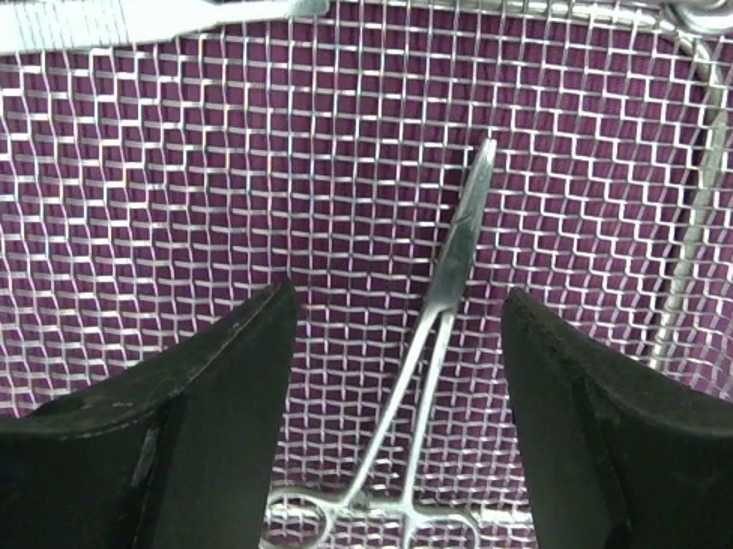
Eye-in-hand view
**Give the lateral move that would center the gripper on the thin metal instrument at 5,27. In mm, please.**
Close to 82 millimeters to the left.

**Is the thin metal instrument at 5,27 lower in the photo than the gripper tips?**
No.

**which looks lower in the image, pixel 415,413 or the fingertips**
Pixel 415,413 is lower in the image.

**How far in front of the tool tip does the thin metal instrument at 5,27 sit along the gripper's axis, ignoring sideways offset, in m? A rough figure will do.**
Approx. 0.03 meters.

